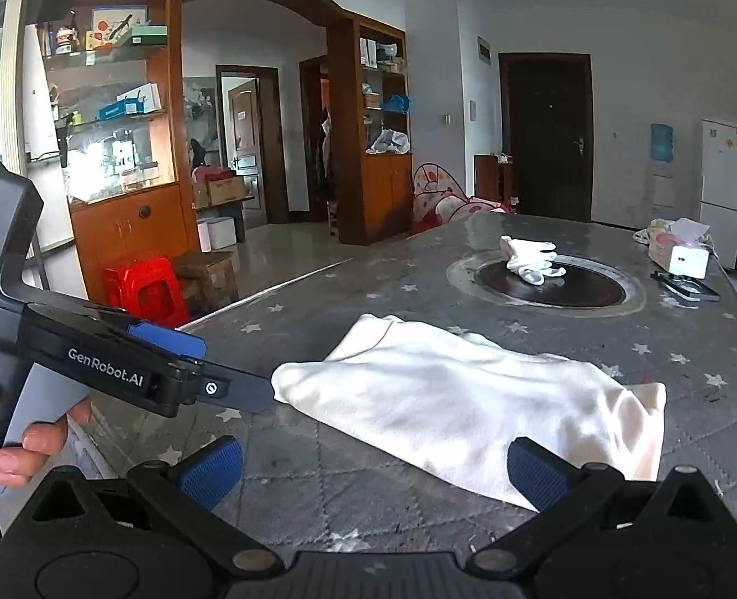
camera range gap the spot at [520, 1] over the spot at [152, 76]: 1.59 metres
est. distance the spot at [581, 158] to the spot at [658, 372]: 4.46 metres
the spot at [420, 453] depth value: 0.24 metres
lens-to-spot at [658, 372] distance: 0.33 metres
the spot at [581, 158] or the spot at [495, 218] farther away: the spot at [581, 158]
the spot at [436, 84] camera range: 3.66 metres
